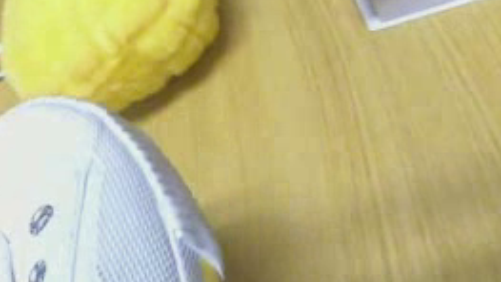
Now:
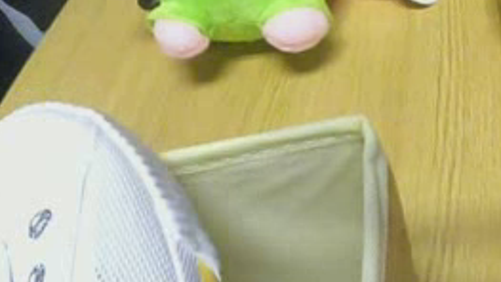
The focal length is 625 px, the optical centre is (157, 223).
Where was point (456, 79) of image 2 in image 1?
hidden
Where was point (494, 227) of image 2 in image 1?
hidden
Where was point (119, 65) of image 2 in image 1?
out of view
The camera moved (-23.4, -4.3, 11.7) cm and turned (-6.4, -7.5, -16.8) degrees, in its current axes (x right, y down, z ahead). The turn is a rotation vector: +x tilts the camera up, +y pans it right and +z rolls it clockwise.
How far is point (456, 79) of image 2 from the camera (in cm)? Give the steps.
Match in image 1: hidden, so can't triangulate
Depth by eye ≈ 38.9 cm
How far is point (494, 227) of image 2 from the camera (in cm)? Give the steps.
Match in image 1: hidden, so can't triangulate
Depth by eye ≈ 32.0 cm
